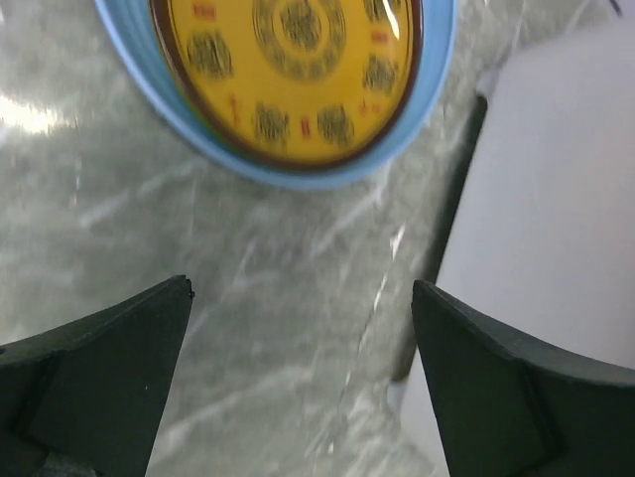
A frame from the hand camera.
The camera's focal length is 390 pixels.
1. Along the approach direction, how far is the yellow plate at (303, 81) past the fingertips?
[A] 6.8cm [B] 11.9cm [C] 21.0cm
B
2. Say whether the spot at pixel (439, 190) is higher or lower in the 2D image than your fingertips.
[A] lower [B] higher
B
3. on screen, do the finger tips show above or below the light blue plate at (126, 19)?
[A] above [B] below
B
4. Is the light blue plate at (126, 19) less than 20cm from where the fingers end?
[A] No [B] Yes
B
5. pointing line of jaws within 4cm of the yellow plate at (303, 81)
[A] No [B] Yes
B
